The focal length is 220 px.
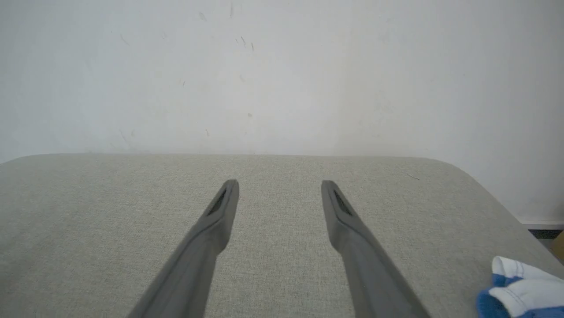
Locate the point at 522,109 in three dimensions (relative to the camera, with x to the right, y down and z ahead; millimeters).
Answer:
(519, -140, 438)

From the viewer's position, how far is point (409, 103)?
18.41 inches

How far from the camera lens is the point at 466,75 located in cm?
42.2

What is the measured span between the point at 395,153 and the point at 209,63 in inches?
19.30

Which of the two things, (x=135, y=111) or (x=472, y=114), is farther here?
(x=135, y=111)

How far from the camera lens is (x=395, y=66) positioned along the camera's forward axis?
1.421ft

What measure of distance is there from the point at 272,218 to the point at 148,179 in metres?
0.238

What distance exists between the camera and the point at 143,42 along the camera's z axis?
1.552 ft

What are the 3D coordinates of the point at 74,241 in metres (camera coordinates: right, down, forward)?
(-0.250, 0.081, 0.249)

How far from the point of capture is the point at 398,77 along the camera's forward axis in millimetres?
443

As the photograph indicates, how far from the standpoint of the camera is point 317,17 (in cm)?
40.7

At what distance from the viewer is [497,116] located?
45.3 cm

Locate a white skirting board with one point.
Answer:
[538,223]

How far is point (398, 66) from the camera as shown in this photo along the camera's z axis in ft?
1.415

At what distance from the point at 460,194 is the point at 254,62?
0.451 meters

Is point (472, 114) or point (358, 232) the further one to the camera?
point (472, 114)

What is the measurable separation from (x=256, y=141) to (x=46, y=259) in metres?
0.436

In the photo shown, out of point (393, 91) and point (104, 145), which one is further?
point (104, 145)
